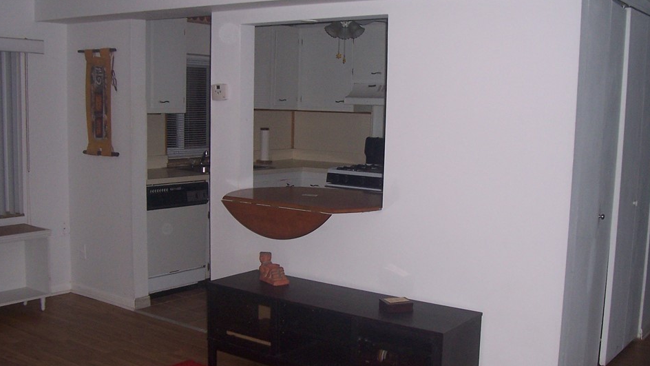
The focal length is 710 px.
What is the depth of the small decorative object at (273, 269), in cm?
390.4
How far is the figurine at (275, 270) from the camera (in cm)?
390.4
